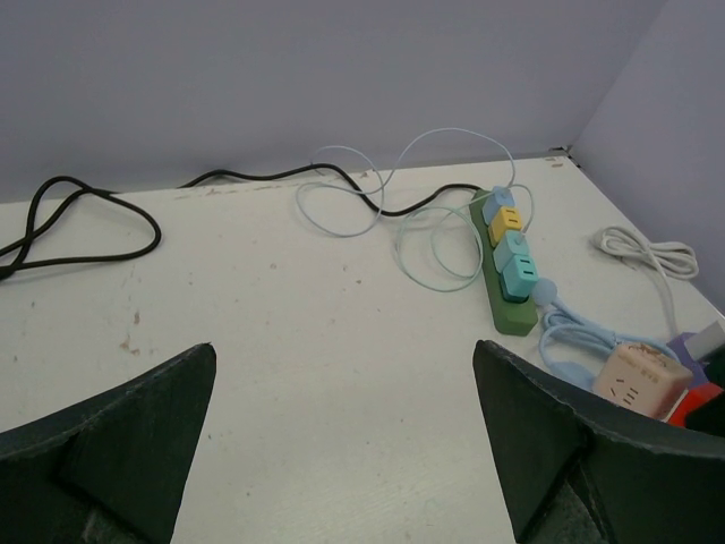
Q1. hey, could you tell me where the beige plug is compared to the gripper's fingertips? i'd like x, y, z in centimeters, with the camera's axes being x right, y forward, z up.
A1. 25.9, 25.3, -7.2

Q2. camera frame (x right, y forward, z up): where is the green power strip relative to the fingertip point, in centimeters?
A2. 18.4, 38.7, -2.7

